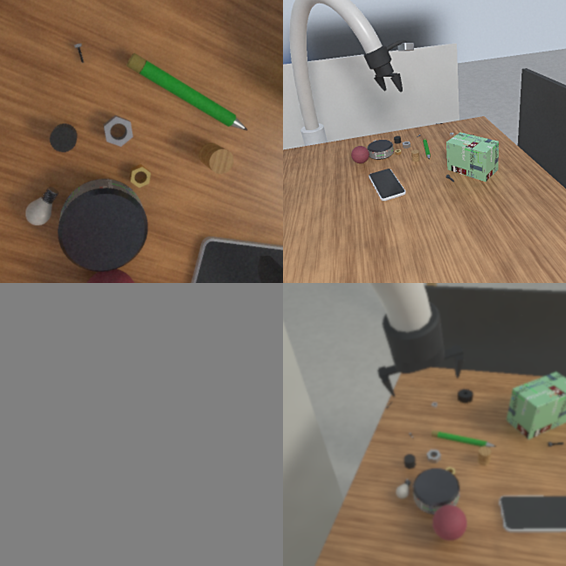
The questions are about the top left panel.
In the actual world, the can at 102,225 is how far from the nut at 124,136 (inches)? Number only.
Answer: 3.4
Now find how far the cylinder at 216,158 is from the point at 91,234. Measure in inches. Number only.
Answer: 5.5
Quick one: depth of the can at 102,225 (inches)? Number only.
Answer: 11.7
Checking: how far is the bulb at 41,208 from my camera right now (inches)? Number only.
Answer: 11.8
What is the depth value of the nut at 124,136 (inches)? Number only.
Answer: 12.1
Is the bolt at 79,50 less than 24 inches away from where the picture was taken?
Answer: yep
